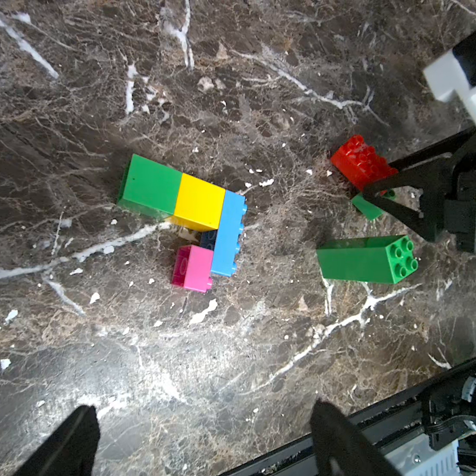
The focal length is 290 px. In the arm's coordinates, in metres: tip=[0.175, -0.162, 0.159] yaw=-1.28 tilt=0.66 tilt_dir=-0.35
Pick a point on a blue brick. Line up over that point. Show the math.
Blue brick: pixel (226, 240)
Spot straight below the gripper: (121, 329)
Error right in the image ≈ 0.076 m
Error up in the image ≈ 0.065 m
Image right, in the arm's axes = (cos(yaw), sin(yaw)) = (cos(-1.28), sin(-1.28)) = (0.287, -0.958)
Image up, in the arm's axes = (-sin(yaw), cos(yaw)) = (0.958, 0.287)
Move = error right × image right + error up × image up = 0.076 × (0.287, -0.958) + 0.065 × (0.958, 0.287) = (0.084, -0.054) m
New position = tip + move = (0.175, -0.162) + (0.084, -0.054) = (0.259, -0.216) m
Distance to move = √(0.084² + (-0.054)²) = 0.100 m
Lined up already (within 0.02 m)? 0.100 ≥ 0.02, so no
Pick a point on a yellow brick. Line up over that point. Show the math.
Yellow brick: pixel (200, 200)
Spot straight below the gripper: (121, 329)
Error right in the image ≈ 0.053 m
Error up in the image ≈ 0.094 m
Image right, in the arm's axes = (cos(yaw), sin(yaw)) = (cos(-1.28), sin(-1.28)) = (0.287, -0.958)
Image up, in the arm's axes = (-sin(yaw), cos(yaw)) = (0.958, 0.287)
Move = error right × image right + error up × image up = 0.053 × (0.287, -0.958) + 0.094 × (0.958, 0.287) = (0.105, -0.024) m
New position = tip + move = (0.175, -0.162) + (0.105, -0.024) = (0.280, -0.186) m
Distance to move = √(0.105² + (-0.024)²) = 0.108 m
Lined up already (within 0.02 m)? 0.108 ≥ 0.02, so no
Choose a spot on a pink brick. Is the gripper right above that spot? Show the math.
Pink brick: pixel (194, 257)
Spot straight below the gripper: (121, 329)
Error right in the image ≈ 0.049 m
Error up in the image ≈ 0.051 m
Image right, in the arm's axes = (cos(yaw), sin(yaw)) = (cos(-1.28), sin(-1.28)) = (0.287, -0.958)
Image up, in the arm's axes = (-sin(yaw), cos(yaw)) = (0.958, 0.287)
Move = error right × image right + error up × image up = 0.049 × (0.287, -0.958) + 0.051 × (0.958, 0.287) = (0.063, -0.032) m
New position = tip + move = (0.175, -0.162) + (0.063, -0.032) = (0.238, -0.194) m
Distance to move = √(0.063² + (-0.032)²) = 0.071 m
Lined up (within 0.02 m)? 0.071 ≥ 0.02, so no
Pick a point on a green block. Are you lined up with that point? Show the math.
Green block: pixel (367, 260)
Spot straight below the gripper: (121, 329)
Error right in the image ≈ 0.205 m
Error up in the image ≈ 0.049 m
Image right, in the arm's axes = (cos(yaw), sin(yaw)) = (cos(-1.28), sin(-1.28)) = (0.287, -0.958)
Image up, in the arm's axes = (-sin(yaw), cos(yaw)) = (0.958, 0.287)
Move = error right × image right + error up × image up = 0.205 × (0.287, -0.958) + 0.049 × (0.958, 0.287) = (0.106, -0.182) m
New position = tip + move = (0.175, -0.162) + (0.106, -0.182) = (0.281, -0.344) m
Distance to move = √(0.106² + (-0.182)²) = 0.211 m
Lined up (within 0.02 m)? 0.211 ≥ 0.02, so no
